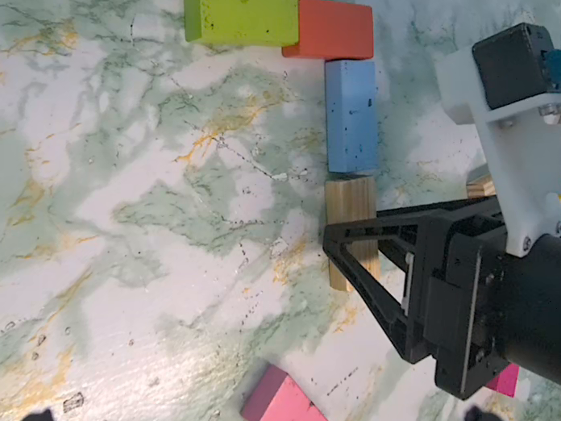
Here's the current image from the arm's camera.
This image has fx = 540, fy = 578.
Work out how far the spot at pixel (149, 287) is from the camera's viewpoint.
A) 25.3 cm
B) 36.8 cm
A
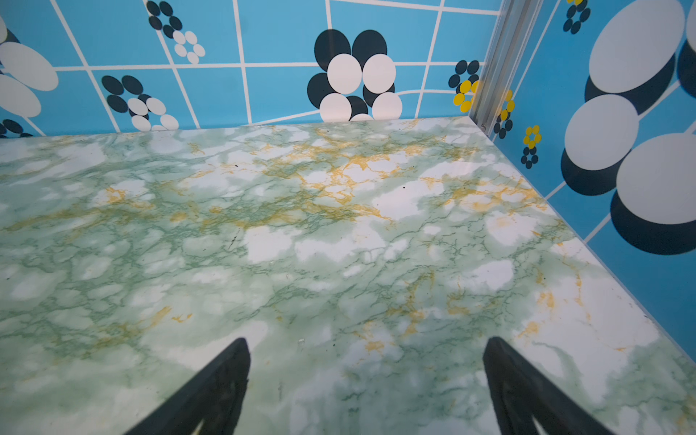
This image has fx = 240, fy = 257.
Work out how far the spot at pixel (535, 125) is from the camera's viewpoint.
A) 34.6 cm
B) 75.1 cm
A
